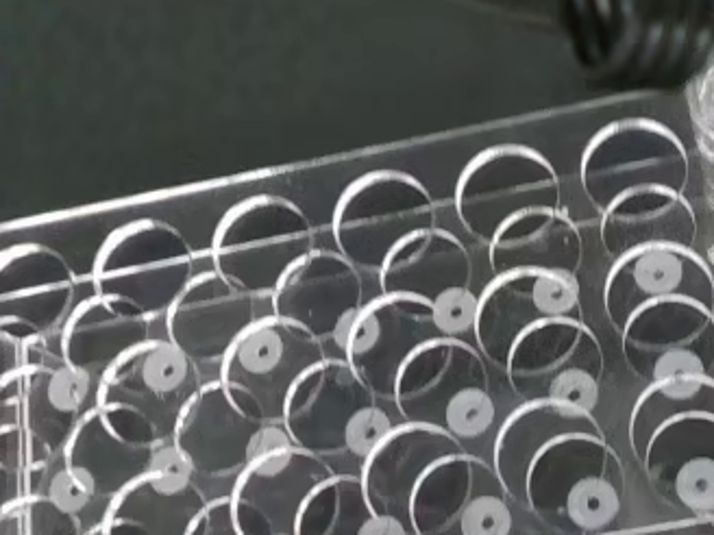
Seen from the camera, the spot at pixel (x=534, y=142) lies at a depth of 0.262 m.
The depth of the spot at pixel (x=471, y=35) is 0.327 m.
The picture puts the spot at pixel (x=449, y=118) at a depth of 0.323 m.
